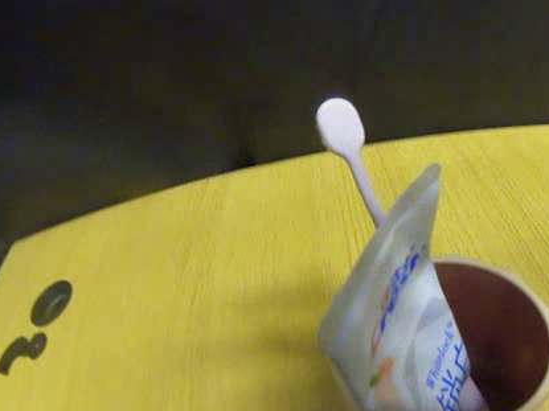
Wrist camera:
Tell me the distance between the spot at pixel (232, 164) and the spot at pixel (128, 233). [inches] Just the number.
5.0
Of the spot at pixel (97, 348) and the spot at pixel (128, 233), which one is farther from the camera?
spot at pixel (128, 233)
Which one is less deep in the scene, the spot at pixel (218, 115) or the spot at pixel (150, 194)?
spot at pixel (218, 115)
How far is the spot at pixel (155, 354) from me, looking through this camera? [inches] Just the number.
10.6
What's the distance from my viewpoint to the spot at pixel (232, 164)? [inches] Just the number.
16.9
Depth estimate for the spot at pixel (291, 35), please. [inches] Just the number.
13.2
